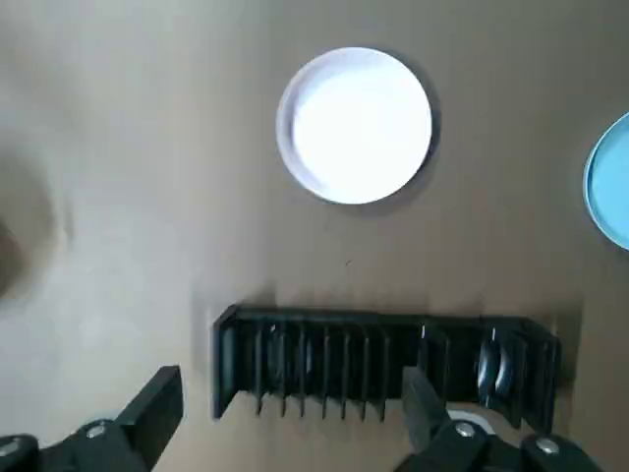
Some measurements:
Distance of the small round white plate at [354, 123] from the lens (cm)? A rough figure will do.

48 centimeters

Distance of the light blue round plate at [610, 182] from the lens (cm)? A rough figure will do.

47 centimeters

Distance of point [520, 301] from the lens (cm)? A rough figure will do.

50 centimeters

Distance of point [531, 182] from the lens (cm)? A rough figure will do.

48 centimeters

Distance of point [246, 276] from the lens (cm)? A rough figure will do.

51 centimeters

Distance of point [477, 396] from the lens (cm)? A rough figure will do.

49 centimeters

